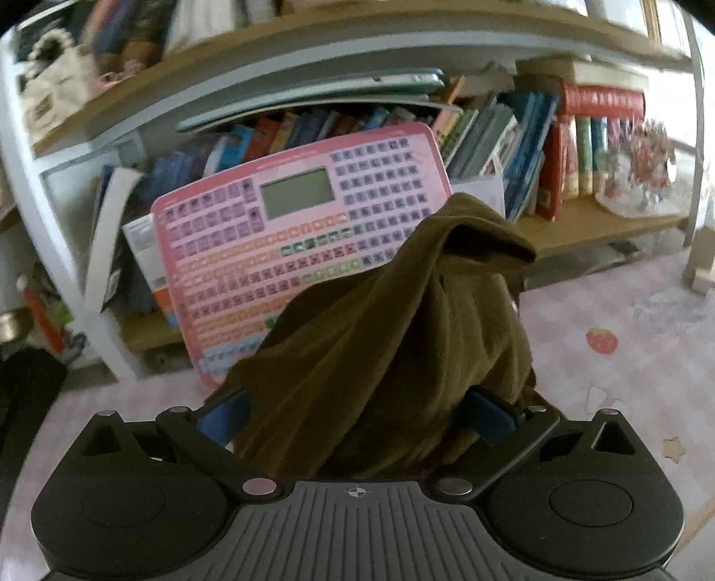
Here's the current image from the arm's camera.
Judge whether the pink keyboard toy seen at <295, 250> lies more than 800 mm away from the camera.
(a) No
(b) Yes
(a) No

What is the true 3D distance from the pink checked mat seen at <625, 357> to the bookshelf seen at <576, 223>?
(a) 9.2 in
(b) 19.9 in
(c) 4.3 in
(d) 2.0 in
(a) 9.2 in

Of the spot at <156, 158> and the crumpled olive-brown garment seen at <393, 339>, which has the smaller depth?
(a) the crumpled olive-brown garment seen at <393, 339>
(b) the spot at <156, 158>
(a) the crumpled olive-brown garment seen at <393, 339>

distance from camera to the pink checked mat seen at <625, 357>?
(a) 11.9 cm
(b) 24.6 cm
(b) 24.6 cm

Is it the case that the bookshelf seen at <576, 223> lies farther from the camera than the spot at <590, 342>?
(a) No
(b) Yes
(b) Yes

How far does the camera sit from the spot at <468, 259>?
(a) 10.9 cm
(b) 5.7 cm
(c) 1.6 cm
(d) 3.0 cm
(a) 10.9 cm

